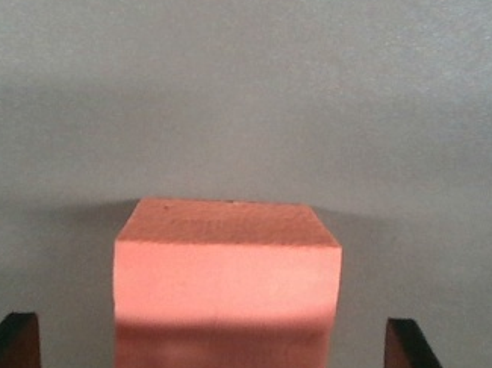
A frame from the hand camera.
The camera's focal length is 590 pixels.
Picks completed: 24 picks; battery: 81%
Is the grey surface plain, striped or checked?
Plain
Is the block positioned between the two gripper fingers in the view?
Yes, the block is between the two gripper fingers.
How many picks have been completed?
24 picks have been completed.
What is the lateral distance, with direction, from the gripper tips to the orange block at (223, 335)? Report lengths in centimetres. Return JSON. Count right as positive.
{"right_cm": 0.3}
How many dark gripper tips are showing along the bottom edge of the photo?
Two
